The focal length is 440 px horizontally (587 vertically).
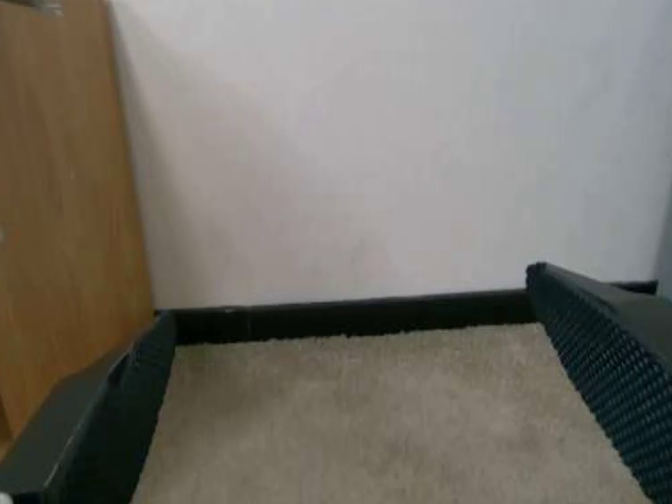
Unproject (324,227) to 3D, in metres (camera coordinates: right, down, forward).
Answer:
(-0.018, -0.030, 0.700)

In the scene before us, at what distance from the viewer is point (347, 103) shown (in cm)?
63.0

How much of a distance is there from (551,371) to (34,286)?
0.676 m

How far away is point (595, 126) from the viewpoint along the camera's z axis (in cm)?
65.3

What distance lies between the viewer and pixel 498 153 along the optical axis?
26.15 inches

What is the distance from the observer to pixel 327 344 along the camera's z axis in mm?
745

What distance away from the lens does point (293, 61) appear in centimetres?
60.7

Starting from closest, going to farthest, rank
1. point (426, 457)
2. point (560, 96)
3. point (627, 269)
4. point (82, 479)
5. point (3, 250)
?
point (82, 479), point (3, 250), point (426, 457), point (560, 96), point (627, 269)

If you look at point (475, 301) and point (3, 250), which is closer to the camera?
point (3, 250)

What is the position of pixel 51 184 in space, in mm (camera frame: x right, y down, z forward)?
(-301, -54, 447)

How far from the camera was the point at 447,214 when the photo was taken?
69.9 cm

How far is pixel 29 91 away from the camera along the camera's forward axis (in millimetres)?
409

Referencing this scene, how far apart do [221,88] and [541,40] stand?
18.02 inches

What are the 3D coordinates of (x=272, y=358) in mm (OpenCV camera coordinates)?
(-106, 133, 728)

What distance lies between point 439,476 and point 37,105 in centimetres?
54.3

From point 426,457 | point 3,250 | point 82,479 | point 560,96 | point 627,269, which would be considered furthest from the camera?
point 627,269

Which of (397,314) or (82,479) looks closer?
(82,479)

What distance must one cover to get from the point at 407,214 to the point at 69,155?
473 mm

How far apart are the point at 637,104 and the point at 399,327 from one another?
1.450 ft

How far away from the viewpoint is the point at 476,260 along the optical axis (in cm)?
73.0

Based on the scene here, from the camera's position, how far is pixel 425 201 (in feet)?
2.259

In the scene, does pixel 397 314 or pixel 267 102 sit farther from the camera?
pixel 397 314

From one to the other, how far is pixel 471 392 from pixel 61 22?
2.073ft
